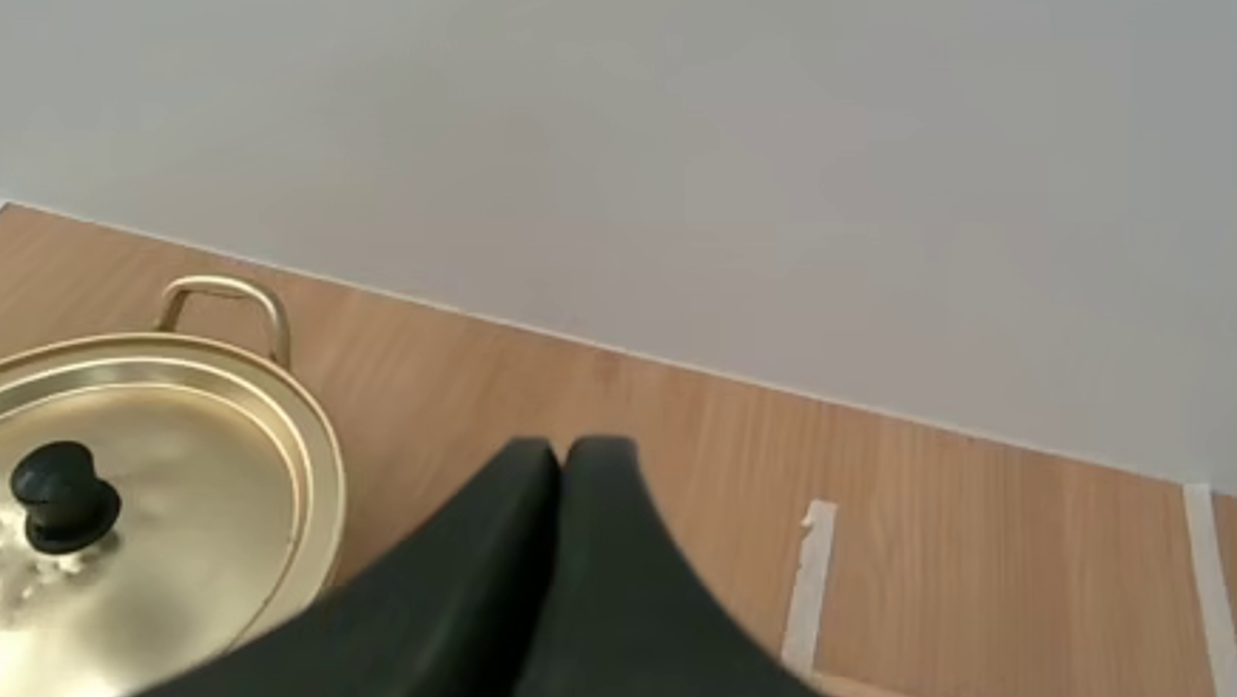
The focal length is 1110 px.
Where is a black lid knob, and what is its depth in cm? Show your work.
Position in the image: (75, 504)
Edge pixels: (48, 443), (81, 543)
Span in pixels = √((81 - 48)² + (543 - 443)²) = 105 px
Real span ≈ 3.3 cm
Depth = focal length · real span / span in pixels = 1110 · 3.3 / 105 = 34.9 cm
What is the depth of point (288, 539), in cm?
35.6
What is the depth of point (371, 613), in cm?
7.4
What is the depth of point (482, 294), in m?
0.537
